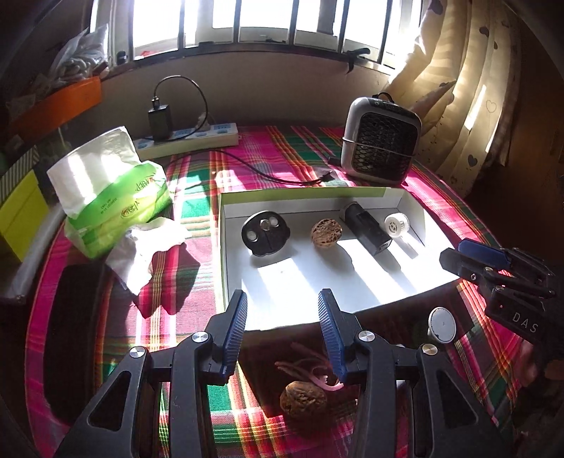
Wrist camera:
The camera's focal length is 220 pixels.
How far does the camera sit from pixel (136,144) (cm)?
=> Around 33.6 cm.
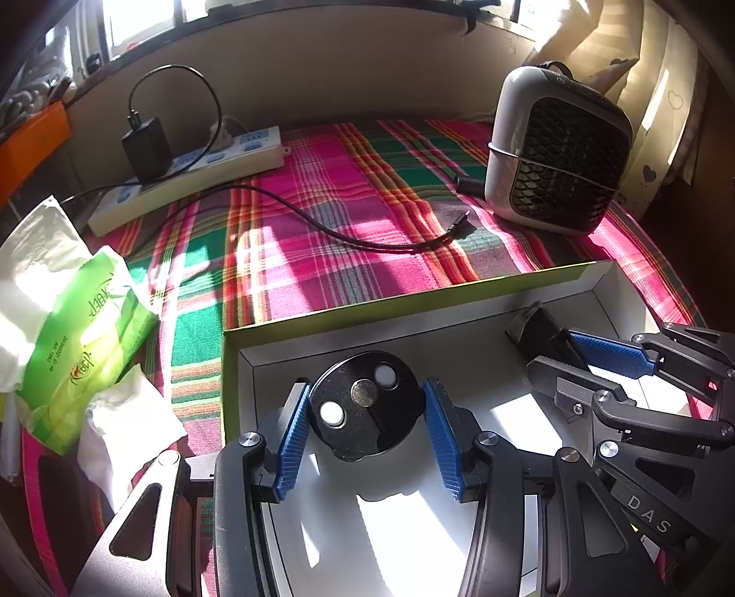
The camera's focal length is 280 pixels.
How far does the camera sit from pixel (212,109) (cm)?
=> Around 29.3 cm.
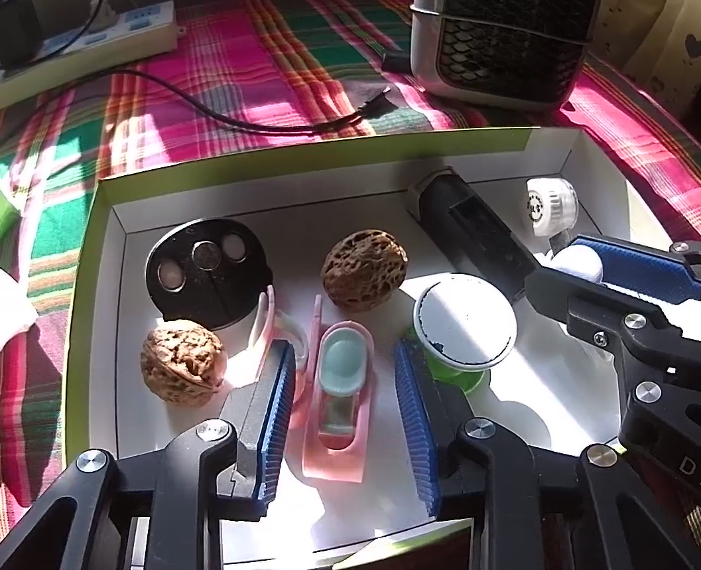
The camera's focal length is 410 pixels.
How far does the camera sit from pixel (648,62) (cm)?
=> Around 56.7 cm.
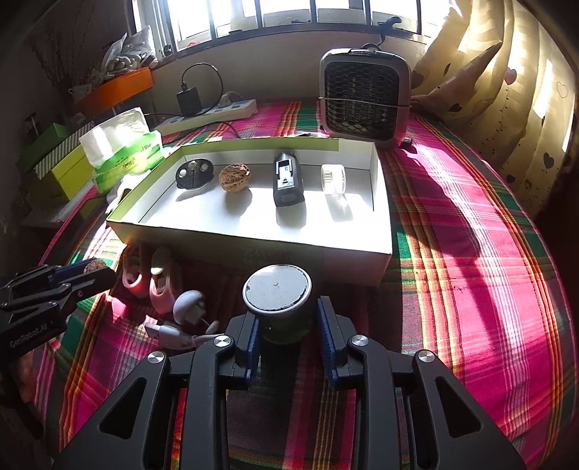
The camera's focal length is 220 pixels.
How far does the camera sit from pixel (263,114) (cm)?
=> Around 40.7 cm.
